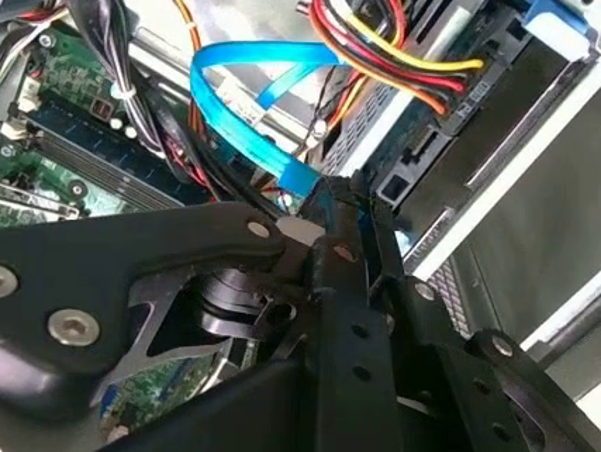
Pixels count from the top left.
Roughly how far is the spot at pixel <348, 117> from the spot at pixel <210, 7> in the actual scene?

11.6 cm

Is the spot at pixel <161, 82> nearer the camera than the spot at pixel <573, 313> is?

No

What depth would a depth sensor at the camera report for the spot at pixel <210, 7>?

29.7 cm

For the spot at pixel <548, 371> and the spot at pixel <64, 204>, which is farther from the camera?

The spot at pixel <64, 204>

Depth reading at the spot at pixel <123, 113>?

30.7 cm

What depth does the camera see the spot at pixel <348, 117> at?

23.3 cm

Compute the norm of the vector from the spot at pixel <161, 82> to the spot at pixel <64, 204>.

9.6 cm

